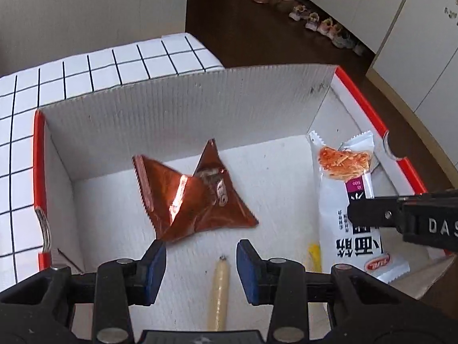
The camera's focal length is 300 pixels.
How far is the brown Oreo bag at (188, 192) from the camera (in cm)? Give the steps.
Physical size: about 7.6 cm
Edge pixels: (143, 202), (231, 183)
Apparent size = sqrt((231 - 143)^2 + (202 - 183)^2) = 90 px
Distance from the camera = focal length * physical size / apparent size = 300 * 7.6 / 90 = 25.3 cm
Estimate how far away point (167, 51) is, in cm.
41.8
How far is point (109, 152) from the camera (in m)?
0.268
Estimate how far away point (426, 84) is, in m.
1.263
